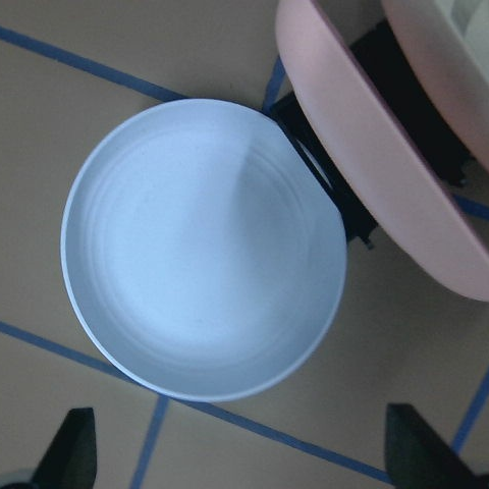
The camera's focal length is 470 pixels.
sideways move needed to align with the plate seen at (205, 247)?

Left 0.010 meters.

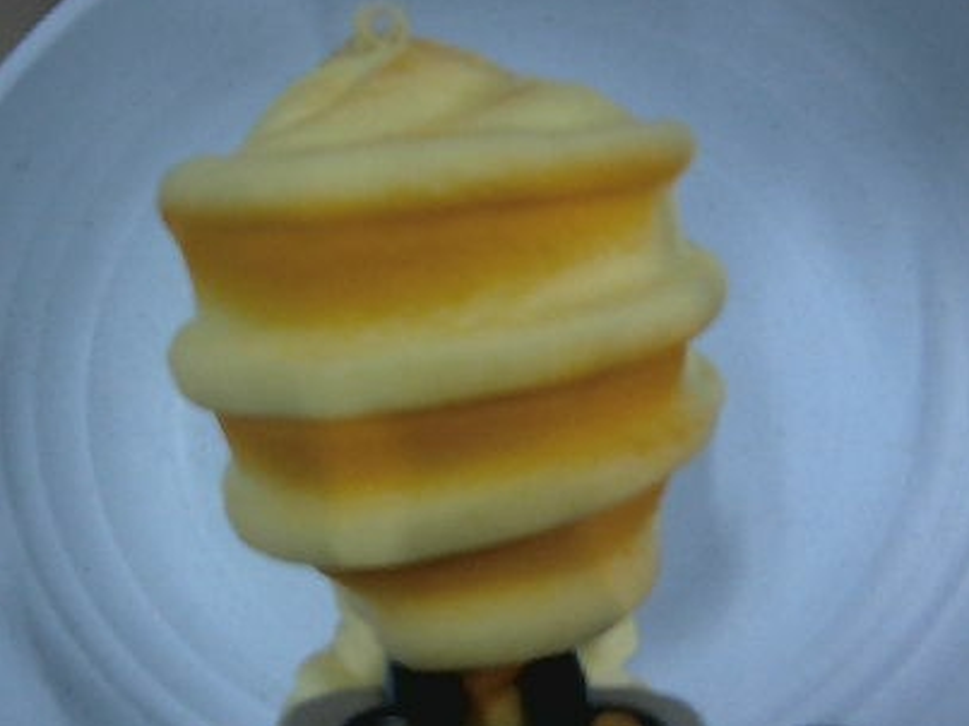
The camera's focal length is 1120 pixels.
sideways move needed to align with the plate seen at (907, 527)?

Right 0.081 meters.

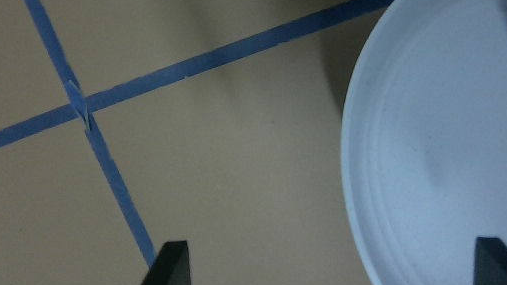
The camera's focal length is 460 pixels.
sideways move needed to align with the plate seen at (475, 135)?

Right 0.077 meters.

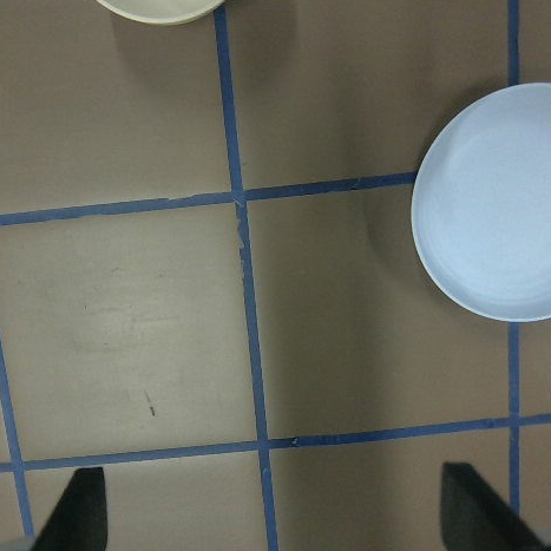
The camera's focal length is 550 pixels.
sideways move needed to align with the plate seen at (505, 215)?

Right 0.231 meters.

